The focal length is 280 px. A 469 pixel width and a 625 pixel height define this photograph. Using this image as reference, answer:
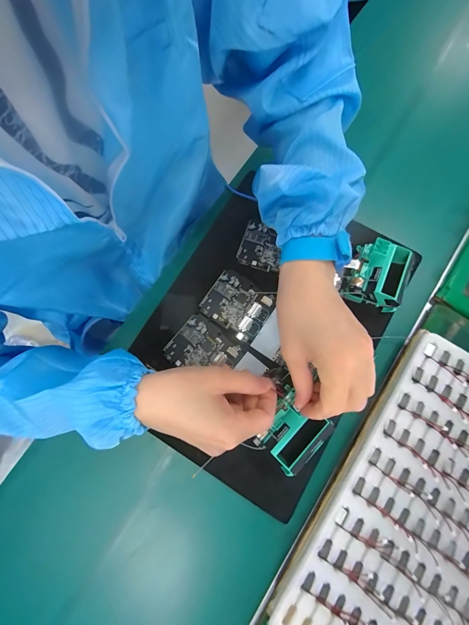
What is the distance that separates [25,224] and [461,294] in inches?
16.67

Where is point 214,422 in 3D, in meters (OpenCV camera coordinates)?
(-0.016, 0.089, 0.225)

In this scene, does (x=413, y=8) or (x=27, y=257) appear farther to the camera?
(x=413, y=8)

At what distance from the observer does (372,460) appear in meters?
0.271

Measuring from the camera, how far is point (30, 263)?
22.4cm

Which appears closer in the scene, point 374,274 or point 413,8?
point 374,274

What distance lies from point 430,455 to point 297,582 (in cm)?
17.1

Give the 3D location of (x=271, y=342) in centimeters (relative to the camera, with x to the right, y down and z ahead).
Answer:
(4.3, 3.6, 32.5)

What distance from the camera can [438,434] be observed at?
10.68 inches

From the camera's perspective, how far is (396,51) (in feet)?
2.580

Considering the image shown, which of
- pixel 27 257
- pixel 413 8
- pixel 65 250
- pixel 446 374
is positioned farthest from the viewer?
pixel 413 8

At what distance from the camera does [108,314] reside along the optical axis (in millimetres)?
333

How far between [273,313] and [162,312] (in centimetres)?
13.6

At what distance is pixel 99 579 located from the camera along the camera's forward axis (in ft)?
1.387

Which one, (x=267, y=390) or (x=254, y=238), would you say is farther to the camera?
(x=254, y=238)

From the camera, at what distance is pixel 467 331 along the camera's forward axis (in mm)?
319

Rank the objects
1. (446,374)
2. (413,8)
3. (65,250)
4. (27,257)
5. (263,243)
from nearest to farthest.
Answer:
(27,257) < (65,250) < (446,374) < (263,243) < (413,8)

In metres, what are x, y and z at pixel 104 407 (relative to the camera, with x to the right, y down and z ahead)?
(-0.099, 0.073, 0.212)

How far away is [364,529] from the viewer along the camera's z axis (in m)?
0.256

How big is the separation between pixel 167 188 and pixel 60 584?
21.48 inches

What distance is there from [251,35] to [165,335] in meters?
0.282

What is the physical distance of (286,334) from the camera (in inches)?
9.38

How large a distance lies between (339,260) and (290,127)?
0.422ft
